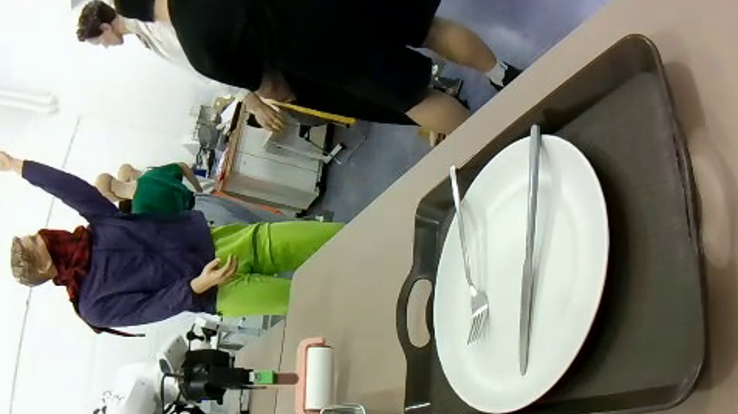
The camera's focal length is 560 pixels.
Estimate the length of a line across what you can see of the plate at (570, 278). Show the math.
Actual size ~ 25.4 cm
Opposite edges: (495, 413), (547, 137)
Size in pixels = sqrt((547 - 495)**2 + (413 - 137)**2) = 281 px
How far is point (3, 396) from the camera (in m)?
3.87
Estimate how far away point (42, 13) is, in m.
3.74
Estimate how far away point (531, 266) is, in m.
0.48
